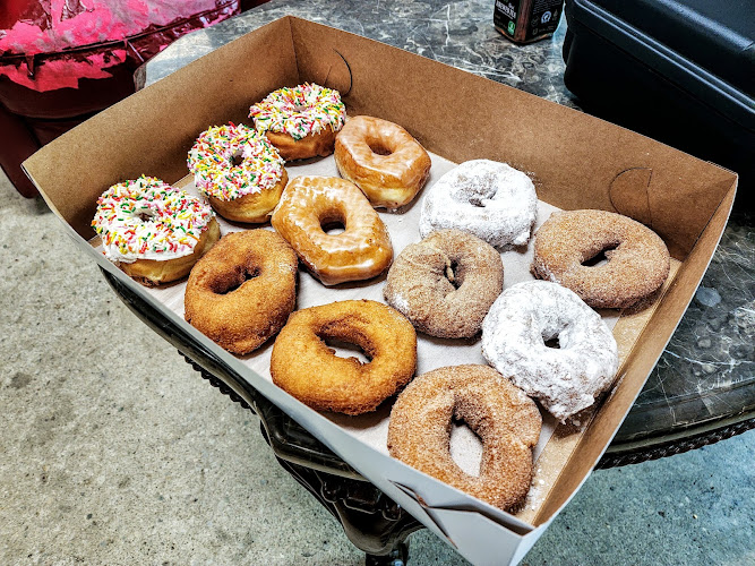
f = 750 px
Q1. farther from camera: the spot at pixel (251, 245) or the spot at pixel (741, 399)?
A. the spot at pixel (741, 399)
B. the spot at pixel (251, 245)
A1. B

Q2. Please report the distance between the lens and the donut at pixel (482, 417).
A. 830 mm
B. 1611 mm
C. 220 mm
D. 427 mm
A2. D

Q3. Which is further into the scene, the powdered sugar donut at pixel (541, 361) or the spot at pixel (160, 207)?
A. the spot at pixel (160, 207)
B. the powdered sugar donut at pixel (541, 361)
A3. A

Q4. I need the actual distance from the spot at pixel (556, 402) to the donut at pixel (482, 417), not the on-screen one.
A. 43 mm
B. 81 mm
A4. A

Q5. What distance separates the spot at pixel (556, 402) from the camera?
A. 429 mm
B. 2364 mm
C. 1339 mm
D. 758 mm
A5. A

